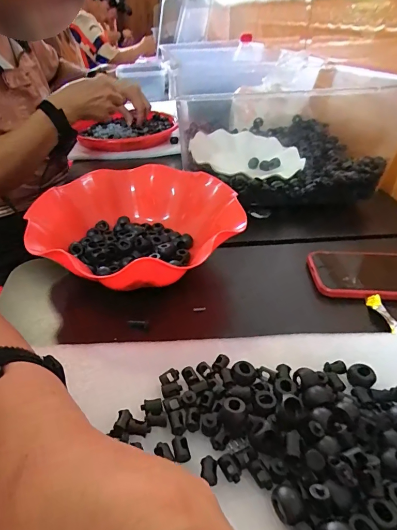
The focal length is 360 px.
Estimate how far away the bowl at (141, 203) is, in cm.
42.3
